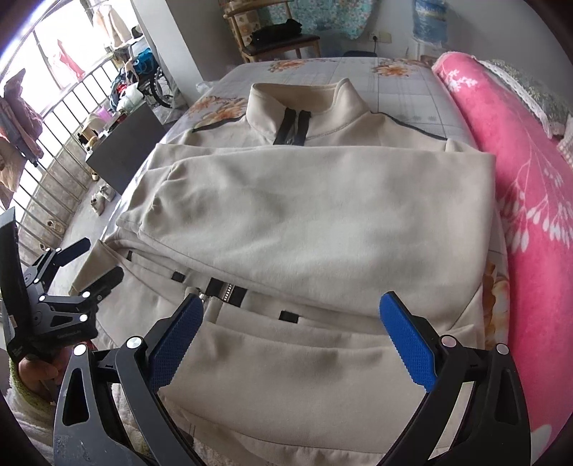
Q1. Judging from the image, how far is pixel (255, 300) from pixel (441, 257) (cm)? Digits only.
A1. 15.8

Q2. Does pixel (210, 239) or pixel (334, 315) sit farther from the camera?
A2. pixel (210, 239)

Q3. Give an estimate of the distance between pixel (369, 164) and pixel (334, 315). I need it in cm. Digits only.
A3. 14.3

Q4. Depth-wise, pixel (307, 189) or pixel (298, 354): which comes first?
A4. pixel (298, 354)

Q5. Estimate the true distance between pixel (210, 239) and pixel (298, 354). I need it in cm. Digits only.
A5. 13.7

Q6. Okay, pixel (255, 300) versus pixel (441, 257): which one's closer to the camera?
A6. pixel (441, 257)

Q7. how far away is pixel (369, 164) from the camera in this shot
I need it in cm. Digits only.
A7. 19.9

